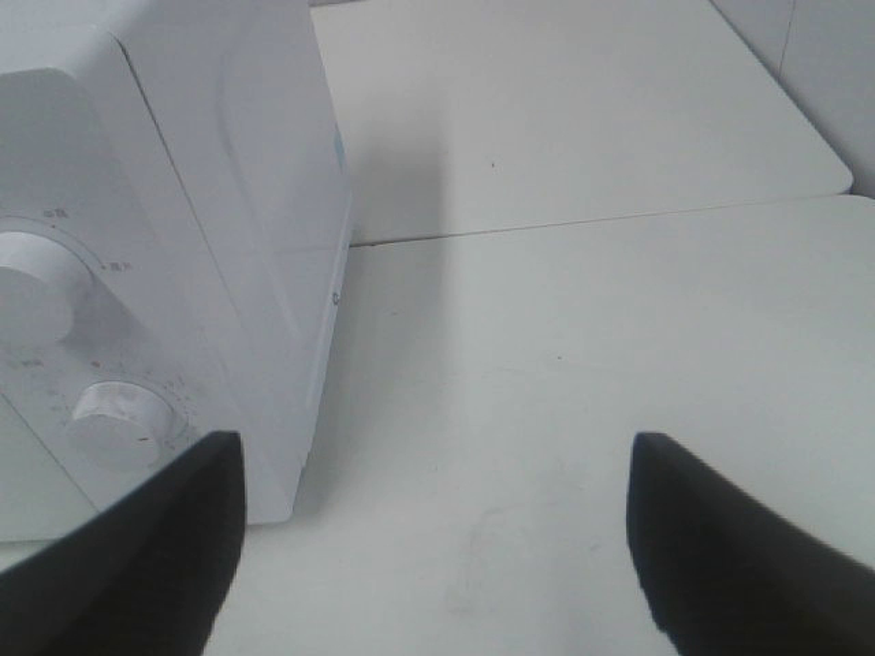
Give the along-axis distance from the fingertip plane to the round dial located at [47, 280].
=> 11.2 centimetres
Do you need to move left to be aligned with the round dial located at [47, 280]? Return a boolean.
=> True
